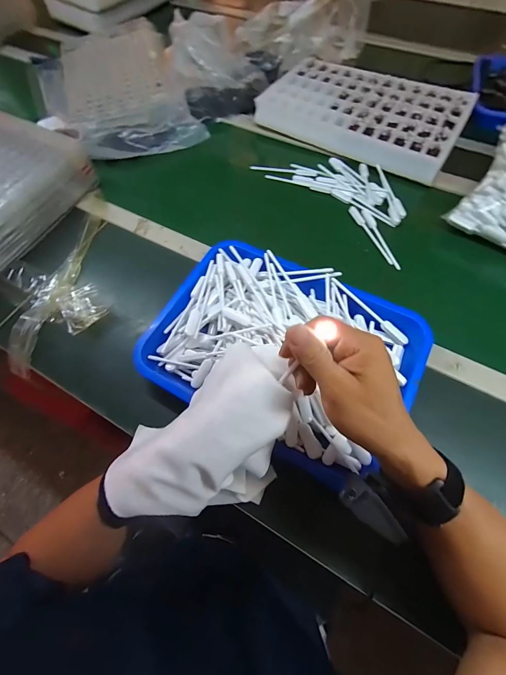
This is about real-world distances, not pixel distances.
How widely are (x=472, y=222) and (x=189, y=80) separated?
0.73m

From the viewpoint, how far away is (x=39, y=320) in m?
0.47

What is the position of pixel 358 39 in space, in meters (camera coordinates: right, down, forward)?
(0.243, -0.686, 0.674)

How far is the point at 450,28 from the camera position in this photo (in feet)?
4.63

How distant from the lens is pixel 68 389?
0.45 metres

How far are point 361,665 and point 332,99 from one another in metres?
1.04

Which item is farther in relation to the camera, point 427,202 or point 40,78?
point 40,78

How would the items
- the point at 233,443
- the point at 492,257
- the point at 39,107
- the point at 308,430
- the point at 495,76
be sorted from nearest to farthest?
the point at 233,443 < the point at 308,430 < the point at 492,257 < the point at 495,76 < the point at 39,107

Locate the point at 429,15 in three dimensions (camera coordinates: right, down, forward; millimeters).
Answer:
(852, -1552, 1411)

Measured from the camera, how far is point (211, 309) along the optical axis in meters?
0.46

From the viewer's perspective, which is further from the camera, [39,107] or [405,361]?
[39,107]

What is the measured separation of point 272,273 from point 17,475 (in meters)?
1.17

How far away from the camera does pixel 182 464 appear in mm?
263

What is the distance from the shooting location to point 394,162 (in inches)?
23.56

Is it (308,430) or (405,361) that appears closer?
(308,430)

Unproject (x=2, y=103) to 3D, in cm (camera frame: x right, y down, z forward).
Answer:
(-89.9, -84.0, 105.3)

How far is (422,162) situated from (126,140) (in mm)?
636

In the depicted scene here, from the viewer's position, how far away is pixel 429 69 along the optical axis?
0.79 meters

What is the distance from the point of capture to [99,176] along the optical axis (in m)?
0.63

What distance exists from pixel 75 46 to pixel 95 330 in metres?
0.89

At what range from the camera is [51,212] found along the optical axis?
57.0cm

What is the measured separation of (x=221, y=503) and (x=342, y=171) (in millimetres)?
646

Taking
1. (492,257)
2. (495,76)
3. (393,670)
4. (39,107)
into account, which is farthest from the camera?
(39,107)
